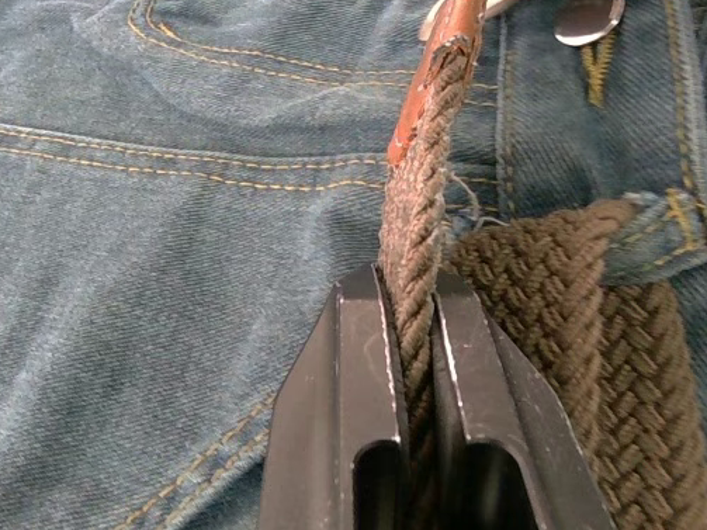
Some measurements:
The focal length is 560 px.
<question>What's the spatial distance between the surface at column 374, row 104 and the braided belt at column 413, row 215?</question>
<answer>0.058 m</answer>
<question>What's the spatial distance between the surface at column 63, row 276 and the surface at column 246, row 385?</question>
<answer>0.056 m</answer>
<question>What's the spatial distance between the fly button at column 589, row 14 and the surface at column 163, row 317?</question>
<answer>0.119 m</answer>
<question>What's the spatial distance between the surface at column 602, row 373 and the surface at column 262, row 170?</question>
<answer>0.084 m</answer>
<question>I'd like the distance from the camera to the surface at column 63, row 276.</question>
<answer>0.126 m</answer>
